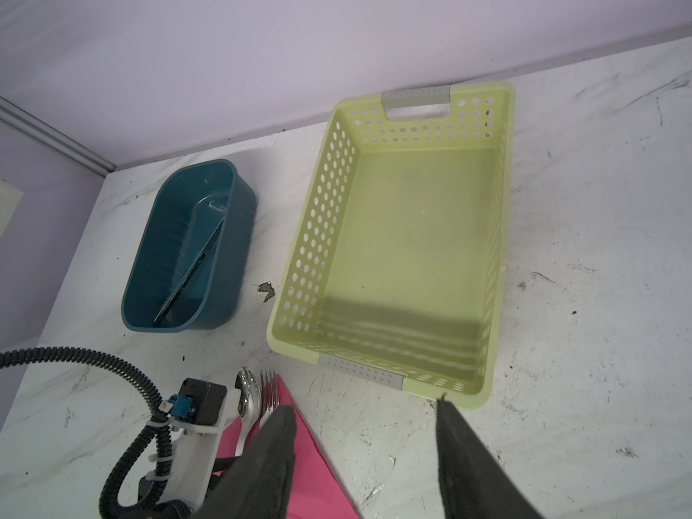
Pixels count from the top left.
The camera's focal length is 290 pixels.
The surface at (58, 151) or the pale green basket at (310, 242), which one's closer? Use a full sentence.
Looking at the pale green basket at (310, 242) and the surface at (58, 151), what sits nearer the lens is the pale green basket at (310, 242).

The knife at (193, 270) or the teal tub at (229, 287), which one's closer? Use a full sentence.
Looking at the teal tub at (229, 287) and the knife at (193, 270), what sits nearer the lens is the teal tub.

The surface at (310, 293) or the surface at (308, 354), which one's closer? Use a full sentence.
Looking at the surface at (308, 354) and the surface at (310, 293), what sits nearer the lens is the surface at (308, 354).

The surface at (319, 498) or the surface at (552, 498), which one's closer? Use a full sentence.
Looking at the surface at (552, 498) and the surface at (319, 498), what sits nearer the lens is the surface at (552, 498).

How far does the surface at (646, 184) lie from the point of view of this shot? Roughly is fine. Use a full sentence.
The distance between the camera and the surface at (646, 184) comes out to 280 millimeters.

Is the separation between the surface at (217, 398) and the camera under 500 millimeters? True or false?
true

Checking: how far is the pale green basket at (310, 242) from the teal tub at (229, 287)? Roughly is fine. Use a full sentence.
The pale green basket at (310, 242) and the teal tub at (229, 287) are 151 millimeters apart.

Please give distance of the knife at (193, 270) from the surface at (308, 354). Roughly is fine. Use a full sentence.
The straight-line distance between the knife at (193, 270) and the surface at (308, 354) is 299 millimeters.

